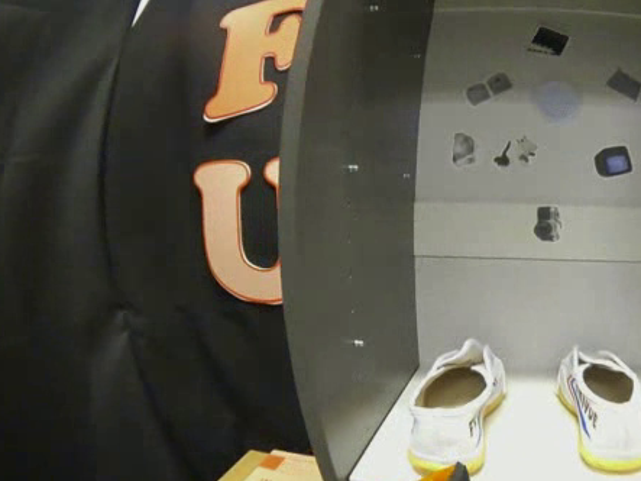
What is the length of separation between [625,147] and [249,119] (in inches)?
25.65

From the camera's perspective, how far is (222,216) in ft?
2.92

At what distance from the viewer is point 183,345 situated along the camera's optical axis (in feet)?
3.14

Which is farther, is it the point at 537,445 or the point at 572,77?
the point at 572,77

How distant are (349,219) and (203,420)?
0.79 m

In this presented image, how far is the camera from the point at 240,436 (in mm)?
926

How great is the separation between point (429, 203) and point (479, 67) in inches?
8.01

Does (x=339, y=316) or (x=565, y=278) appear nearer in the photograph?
(x=339, y=316)

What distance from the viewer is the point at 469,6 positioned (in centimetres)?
53.3

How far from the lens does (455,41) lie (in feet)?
1.78

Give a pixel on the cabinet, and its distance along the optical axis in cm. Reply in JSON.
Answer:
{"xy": [358, 168], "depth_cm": 39.5}

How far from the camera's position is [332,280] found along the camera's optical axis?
1.160ft

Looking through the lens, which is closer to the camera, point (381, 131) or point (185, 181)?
point (381, 131)

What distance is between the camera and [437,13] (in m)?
0.55

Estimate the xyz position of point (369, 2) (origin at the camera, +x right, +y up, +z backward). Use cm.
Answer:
(1.5, 22.9, -36.5)

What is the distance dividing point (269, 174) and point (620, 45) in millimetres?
597

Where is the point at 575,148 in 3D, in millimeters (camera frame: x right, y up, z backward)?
(284, 129, -482)

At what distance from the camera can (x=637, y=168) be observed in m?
0.45
